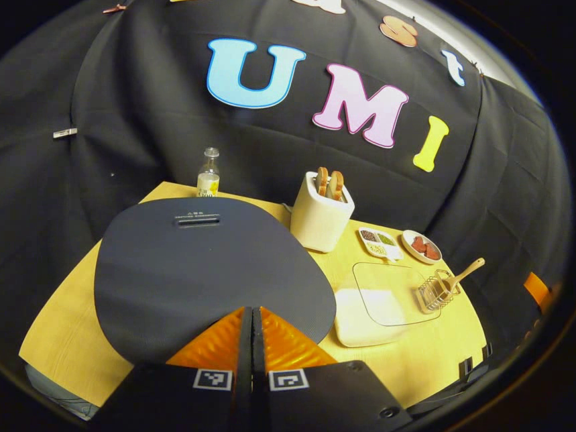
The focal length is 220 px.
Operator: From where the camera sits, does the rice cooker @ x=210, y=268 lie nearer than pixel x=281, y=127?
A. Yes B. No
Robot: A. Yes
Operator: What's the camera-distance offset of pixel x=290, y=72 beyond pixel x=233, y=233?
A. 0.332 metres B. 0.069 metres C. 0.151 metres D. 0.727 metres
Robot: A. 0.332 metres
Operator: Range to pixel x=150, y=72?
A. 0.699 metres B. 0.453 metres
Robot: B. 0.453 metres
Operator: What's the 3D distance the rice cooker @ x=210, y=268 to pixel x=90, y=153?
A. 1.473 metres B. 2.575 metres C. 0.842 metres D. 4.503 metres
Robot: C. 0.842 metres
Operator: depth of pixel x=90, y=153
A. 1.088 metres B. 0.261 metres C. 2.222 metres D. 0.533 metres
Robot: D. 0.533 metres
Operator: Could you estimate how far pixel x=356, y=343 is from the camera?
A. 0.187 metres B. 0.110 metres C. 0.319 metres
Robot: C. 0.319 metres
